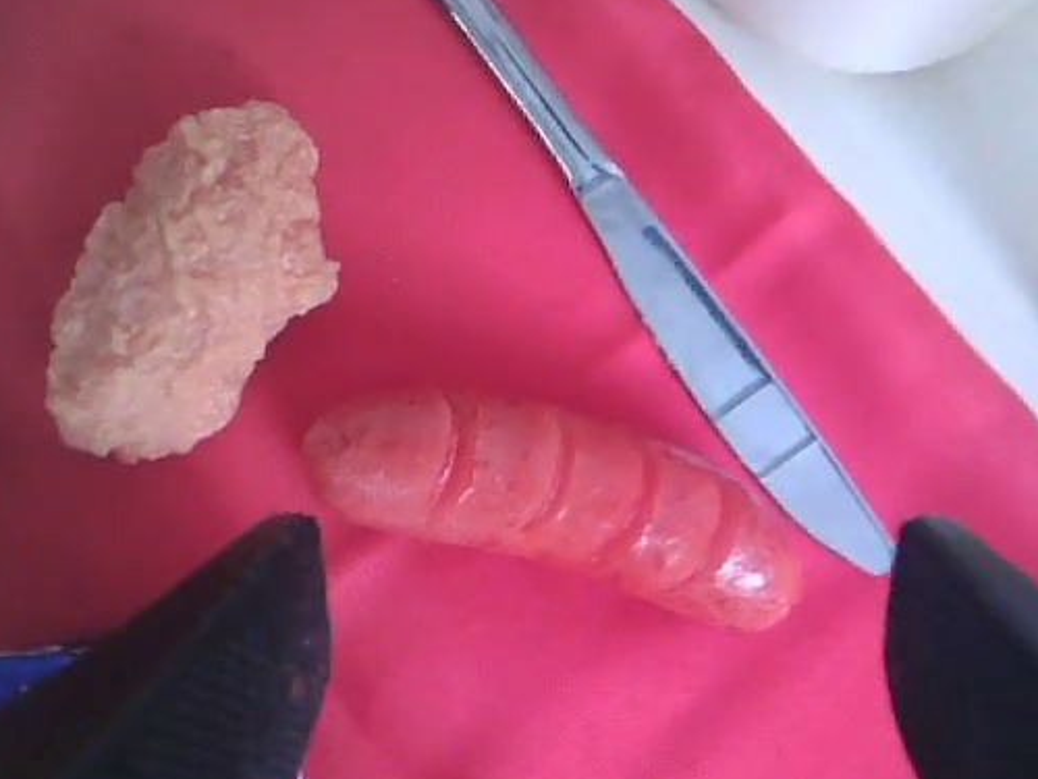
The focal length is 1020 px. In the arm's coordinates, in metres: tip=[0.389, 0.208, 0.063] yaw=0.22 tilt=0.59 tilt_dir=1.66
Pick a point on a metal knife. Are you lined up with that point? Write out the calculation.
Metal knife: pixel (650, 291)
Going straight down, the gripper lands at: (574, 574)
Offset right in the image: about 0.016 m
Offset up in the image: about 0.057 m
Image right, in the arm's axes = (cos(yaw), sin(yaw)) = (cos(0.22), sin(0.22)) = (0.976, 0.218)
Image up, in the arm's axes = (-sin(yaw), cos(yaw)) = (-0.218, 0.976)
Move = offset right * image right + offset up * image up = 0.016 * (0.976, 0.218) + 0.057 * (-0.218, 0.976) = (0.003, 0.059) m
New position = tip + move = (0.389, 0.208) + (0.003, 0.059) = (0.392, 0.267) m
Length of the move = sqrt(0.003^2 + 0.059^2) = 0.059 m
Lined up (within 0.02 m)? 0.059 >= 0.02, so no
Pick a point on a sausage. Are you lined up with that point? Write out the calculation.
Sausage: pixel (549, 497)
Going straight down, the gripper lands at: (574, 574)
Offset right in the image: about -0.005 m
Offset up in the image: about 0.013 m
Image right, in the arm's axes = (cos(yaw), sin(yaw)) = (cos(0.22), sin(0.22)) = (0.976, 0.218)
Image up, in the arm's axes = (-sin(yaw), cos(yaw)) = (-0.218, 0.976)
Move = offset right * image right + offset up * image up = -0.005 * (0.976, 0.218) + 0.013 * (-0.218, 0.976) = (-0.008, 0.012) m
New position = tip + move = (0.389, 0.208) + (-0.008, 0.012) = (0.381, 0.220) m
Length of the move = sqrt((-0.008)^2 + 0.012^2) = 0.014 m
Lined up (within 0.02 m)? 0.014 < 0.02, so yes
